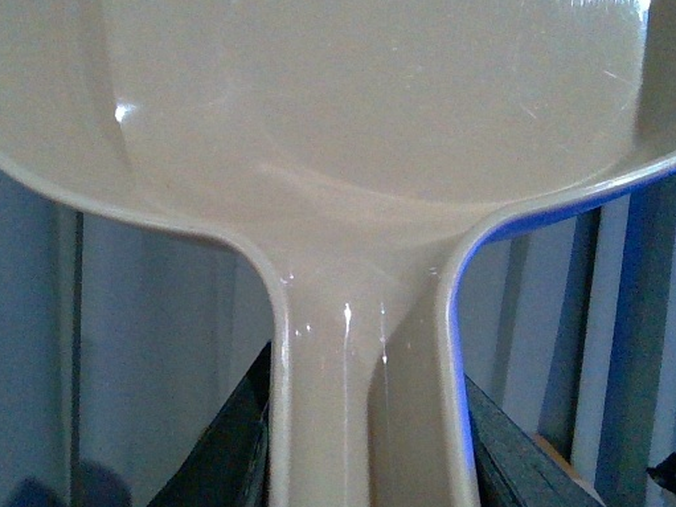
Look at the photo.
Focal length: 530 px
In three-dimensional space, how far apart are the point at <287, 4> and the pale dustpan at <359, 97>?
0.044 meters.
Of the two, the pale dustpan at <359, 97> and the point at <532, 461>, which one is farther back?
The pale dustpan at <359, 97>.
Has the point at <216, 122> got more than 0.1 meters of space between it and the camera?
Yes.
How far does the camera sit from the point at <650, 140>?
0.147 meters.
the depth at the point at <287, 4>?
0.179 meters.
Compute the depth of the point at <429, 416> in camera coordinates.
0.076 meters.
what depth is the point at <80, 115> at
0.172 meters.
